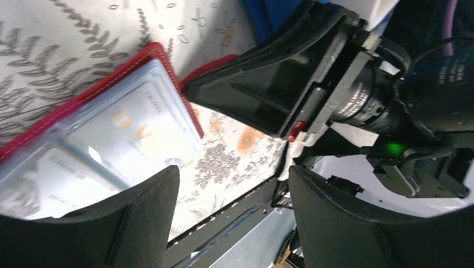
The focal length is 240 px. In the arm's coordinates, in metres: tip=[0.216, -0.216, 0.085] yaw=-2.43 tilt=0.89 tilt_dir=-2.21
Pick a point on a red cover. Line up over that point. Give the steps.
Red cover: pixel (153, 51)
Spot straight below the gripper: (172, 128)
Offset right in the picture: about 0.006 m, ignoring height (the point only appears left of the landing spot because of the viewpoint)
Offset up in the picture: about 0.053 m
Picture right, in the arm's axes = (cos(yaw), sin(yaw)) = (cos(-2.43), sin(-2.43)) = (-0.757, -0.653)
Picture up, in the arm's axes = (-sin(yaw), cos(yaw)) = (0.653, -0.757)
Move = offset right * picture right + offset up * picture up = 0.006 * (-0.757, -0.653) + 0.053 * (0.653, -0.757) = (0.030, -0.044) m
Goal = tip + move = (0.216, -0.216) + (0.030, -0.044) = (0.246, -0.260) m
Distance to move = sqrt(0.030^2 + (-0.044)^2) = 0.053 m
Already lined up (within 0.02 m)? 0.053 >= 0.02, so no
